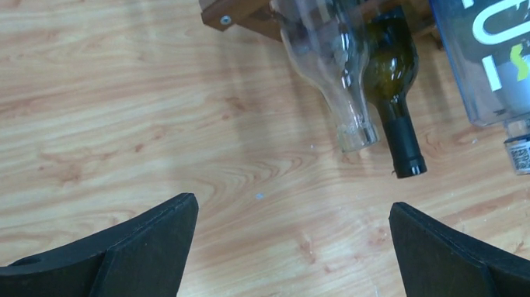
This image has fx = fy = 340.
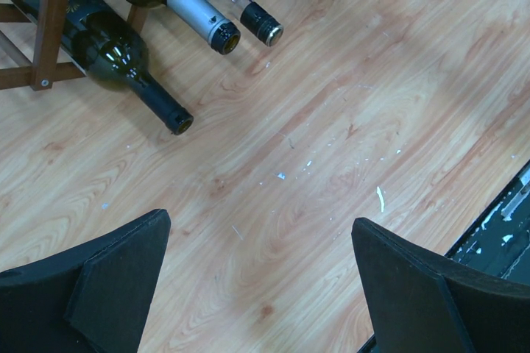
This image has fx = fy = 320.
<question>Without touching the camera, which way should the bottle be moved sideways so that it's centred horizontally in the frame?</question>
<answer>right</answer>
